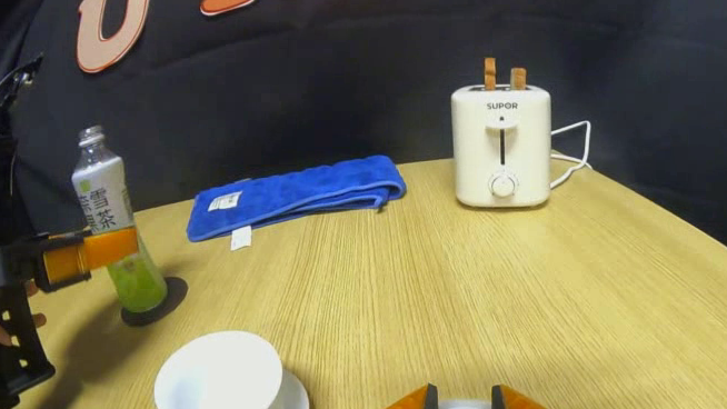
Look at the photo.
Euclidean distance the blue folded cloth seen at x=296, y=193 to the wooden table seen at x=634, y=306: 48.4 centimeters.
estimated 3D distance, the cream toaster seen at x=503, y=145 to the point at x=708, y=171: 53.2 centimeters.
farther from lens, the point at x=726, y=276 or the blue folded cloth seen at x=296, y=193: The blue folded cloth seen at x=296, y=193.
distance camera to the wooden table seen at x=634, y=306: 21.8 centimeters.
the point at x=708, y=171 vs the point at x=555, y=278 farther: The point at x=708, y=171.
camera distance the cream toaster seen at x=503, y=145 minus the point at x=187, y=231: -11.5 centimeters.
